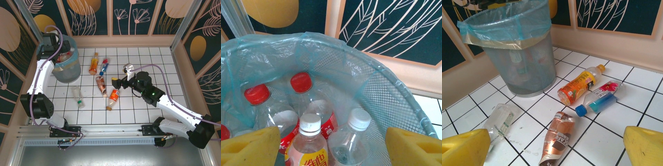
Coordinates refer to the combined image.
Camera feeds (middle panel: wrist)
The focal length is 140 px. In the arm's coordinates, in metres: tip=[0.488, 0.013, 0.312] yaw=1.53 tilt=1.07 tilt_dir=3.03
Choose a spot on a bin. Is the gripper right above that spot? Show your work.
Bin: pixel (383, 93)
Going straight down, the gripper lands at: (321, 155)
Error right in the picture ≈ 0.064 m
Error up in the picture ≈ 0.056 m
Picture right, in the arm's axes = (cos(yaw), sin(yaw)) = (cos(1.53), sin(1.53)) = (0.041, 0.999)
Picture up, in the arm's axes = (-sin(yaw), cos(yaw)) = (-0.999, 0.041)
Move = error right * picture right + error up * picture up = 0.064 * (0.041, 0.999) + 0.056 * (-0.999, 0.041) = (-0.053, 0.066) m
New position = tip + move = (0.488, 0.013) + (-0.053, 0.066) = (0.435, 0.079) m
Length of the move = sqrt((-0.053)^2 + 0.066^2) = 0.085 m
Lined up (within 0.02 m)? 0.085 >= 0.02, so no
